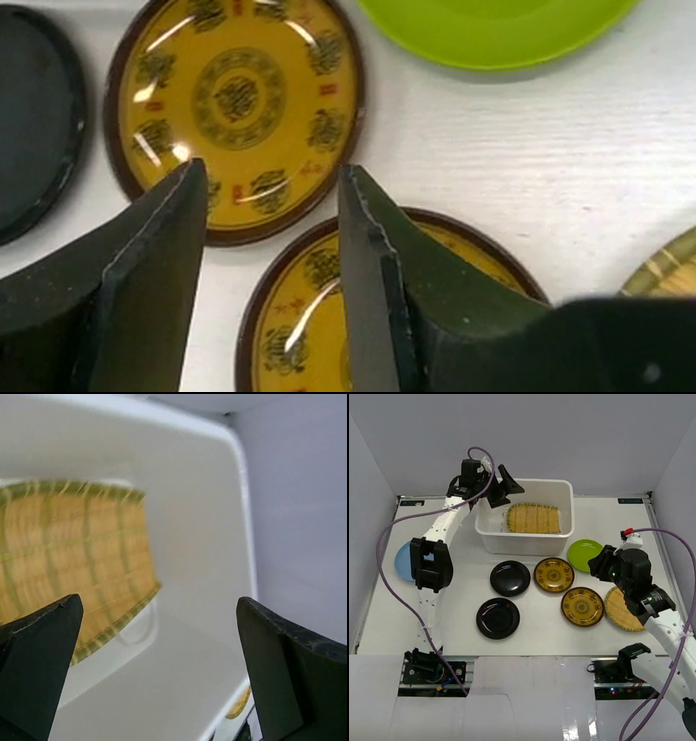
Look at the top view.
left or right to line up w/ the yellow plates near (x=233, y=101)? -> left
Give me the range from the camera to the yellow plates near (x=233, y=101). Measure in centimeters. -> 36.2 cm
